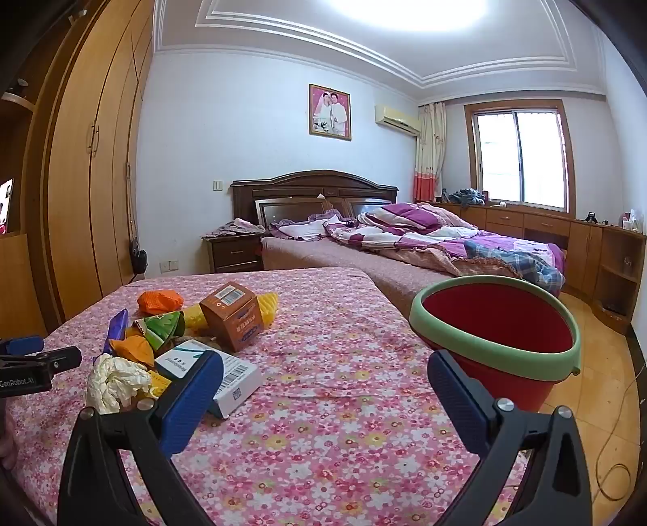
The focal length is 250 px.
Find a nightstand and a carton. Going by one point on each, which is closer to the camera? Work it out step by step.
Nightstand: pixel (230, 253), depth ≈ 186.5 cm
Carton: pixel (232, 313), depth ≈ 21.7 cm
Compare the depths: 21.7 < 186.5
Closer to the camera: carton
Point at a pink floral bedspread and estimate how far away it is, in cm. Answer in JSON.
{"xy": [347, 435], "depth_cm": 13.4}
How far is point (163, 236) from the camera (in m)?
1.818
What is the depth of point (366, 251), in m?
1.390
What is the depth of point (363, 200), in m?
2.828
